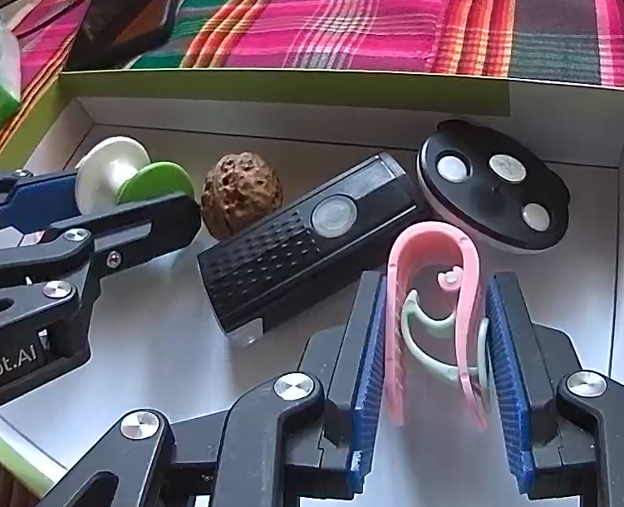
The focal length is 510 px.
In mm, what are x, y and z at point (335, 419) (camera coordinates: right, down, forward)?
(3, 28, 82)

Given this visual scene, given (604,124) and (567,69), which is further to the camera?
(567,69)

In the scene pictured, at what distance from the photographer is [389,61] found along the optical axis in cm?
19.5

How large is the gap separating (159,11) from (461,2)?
17.3 cm

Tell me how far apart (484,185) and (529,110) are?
28 mm

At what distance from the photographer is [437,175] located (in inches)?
5.07

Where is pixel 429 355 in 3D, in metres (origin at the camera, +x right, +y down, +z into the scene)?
(0.027, 0.024, 0.117)

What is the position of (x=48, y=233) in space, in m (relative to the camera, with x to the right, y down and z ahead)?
(-0.075, -0.002, 0.131)

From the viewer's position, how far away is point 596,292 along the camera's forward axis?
0.12 m

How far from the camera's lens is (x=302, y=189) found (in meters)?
0.17

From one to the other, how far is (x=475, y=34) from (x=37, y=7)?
40.2 centimetres

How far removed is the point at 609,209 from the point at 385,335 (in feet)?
0.26

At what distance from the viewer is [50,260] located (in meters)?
0.12

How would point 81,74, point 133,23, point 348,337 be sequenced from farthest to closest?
point 133,23 > point 81,74 > point 348,337

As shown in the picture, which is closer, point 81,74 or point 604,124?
point 604,124

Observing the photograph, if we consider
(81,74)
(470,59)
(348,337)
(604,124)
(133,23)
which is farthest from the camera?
(133,23)

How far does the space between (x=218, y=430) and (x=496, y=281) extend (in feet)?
0.22

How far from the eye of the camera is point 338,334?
0.338 feet

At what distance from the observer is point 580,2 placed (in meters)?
0.18

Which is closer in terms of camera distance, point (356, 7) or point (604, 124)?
point (604, 124)

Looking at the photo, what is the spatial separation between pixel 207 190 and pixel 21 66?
0.27 m

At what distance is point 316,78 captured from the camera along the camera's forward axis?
0.15 m

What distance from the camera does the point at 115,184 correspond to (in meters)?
0.17
